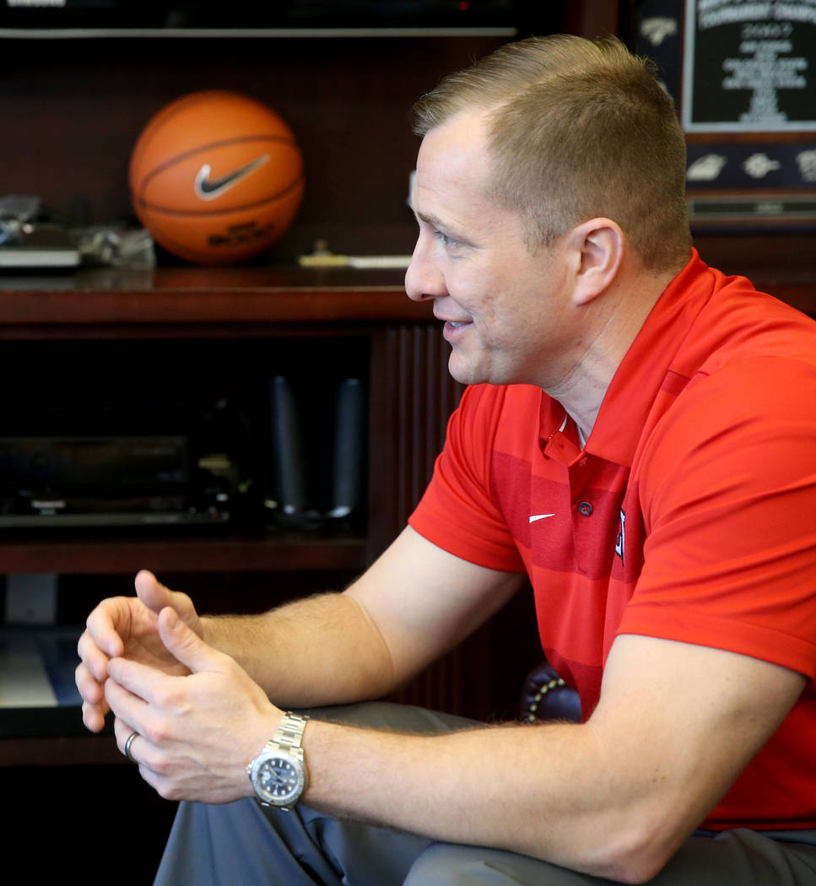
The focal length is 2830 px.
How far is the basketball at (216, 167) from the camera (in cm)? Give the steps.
Endpoints: (128, 177), (304, 177)
Real span ≈ 17.9 cm
Span in the image = 304 - 128 = 176 px
Distance from the camera = focal length · real span / span in the image = 2830 · 17.9 / 176 = 287.8 cm
